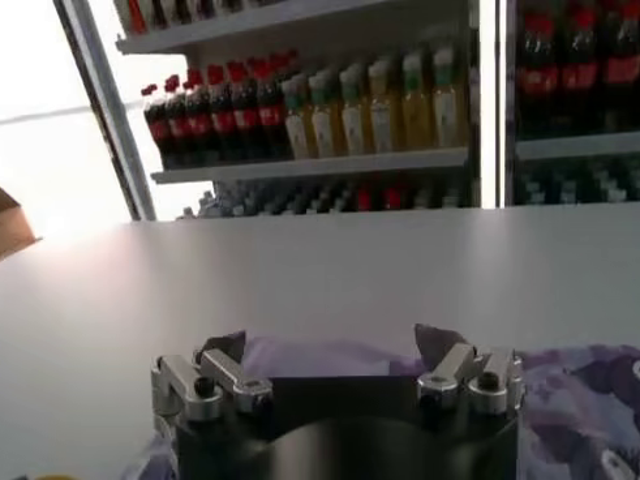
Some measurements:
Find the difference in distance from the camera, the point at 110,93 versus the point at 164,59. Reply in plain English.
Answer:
The gap is 1.1 feet.
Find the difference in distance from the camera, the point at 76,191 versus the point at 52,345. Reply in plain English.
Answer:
The gap is 6.4 feet.
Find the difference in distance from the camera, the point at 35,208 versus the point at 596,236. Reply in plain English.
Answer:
The gap is 7.1 feet.
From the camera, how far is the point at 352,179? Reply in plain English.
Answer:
Roughly 4.3 feet.
